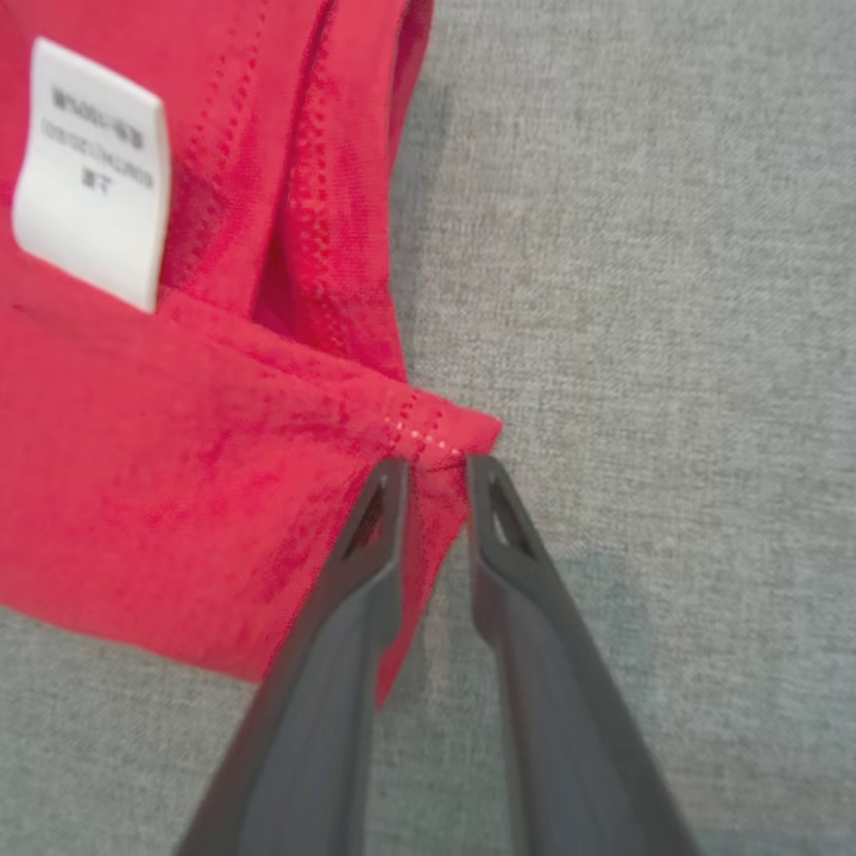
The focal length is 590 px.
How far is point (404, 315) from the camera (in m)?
0.116
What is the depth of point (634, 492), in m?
0.106
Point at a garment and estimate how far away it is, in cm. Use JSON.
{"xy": [106, 455], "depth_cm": 10.3}
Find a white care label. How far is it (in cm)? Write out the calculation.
Location: (95, 176)
Edges: (81, 278), (108, 69)
Size in the image = sqrt((108 - 81)^2 + (278 - 69)^2) = 211 px
Real size: about 3.2 cm
Depth = focal length * real size / size in the image = 590 * 3.2 / 211 = 8.9 cm
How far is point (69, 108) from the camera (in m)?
0.081
